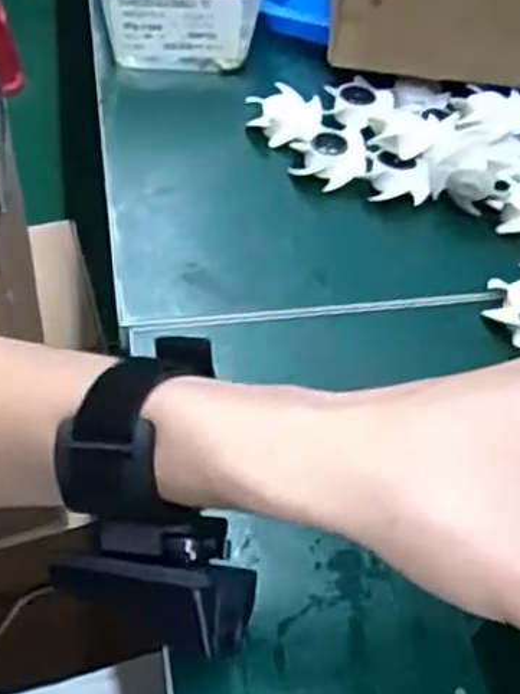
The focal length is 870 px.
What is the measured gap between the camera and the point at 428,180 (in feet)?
1.59

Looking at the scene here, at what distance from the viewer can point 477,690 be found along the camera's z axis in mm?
321

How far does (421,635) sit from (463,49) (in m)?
0.33

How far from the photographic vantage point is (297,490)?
245 millimetres

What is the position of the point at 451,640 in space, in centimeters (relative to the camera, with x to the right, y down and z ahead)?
(7.3, 11.2, 33.3)

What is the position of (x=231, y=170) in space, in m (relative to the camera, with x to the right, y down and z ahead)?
(-0.017, -0.103, 0.509)

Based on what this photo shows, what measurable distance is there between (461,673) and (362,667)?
0.04m

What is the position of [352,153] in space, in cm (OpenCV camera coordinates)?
(5.3, -11.1, 50.0)

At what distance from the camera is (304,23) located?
588mm

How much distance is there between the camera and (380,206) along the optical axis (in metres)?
0.49

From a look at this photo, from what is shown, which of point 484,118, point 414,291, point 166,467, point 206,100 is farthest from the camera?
point 206,100

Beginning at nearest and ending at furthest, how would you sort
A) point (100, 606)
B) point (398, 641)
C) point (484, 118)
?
point (398, 641)
point (484, 118)
point (100, 606)

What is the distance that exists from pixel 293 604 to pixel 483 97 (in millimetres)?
324

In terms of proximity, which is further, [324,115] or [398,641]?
[324,115]

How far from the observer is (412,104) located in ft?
1.72

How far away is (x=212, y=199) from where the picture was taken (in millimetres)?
494

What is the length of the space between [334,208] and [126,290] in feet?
0.43

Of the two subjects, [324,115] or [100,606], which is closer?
[324,115]

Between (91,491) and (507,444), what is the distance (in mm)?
131

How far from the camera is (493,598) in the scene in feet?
0.75

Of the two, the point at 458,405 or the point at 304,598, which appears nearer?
the point at 458,405

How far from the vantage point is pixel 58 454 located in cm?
27.6

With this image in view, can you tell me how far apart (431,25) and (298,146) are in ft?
0.32
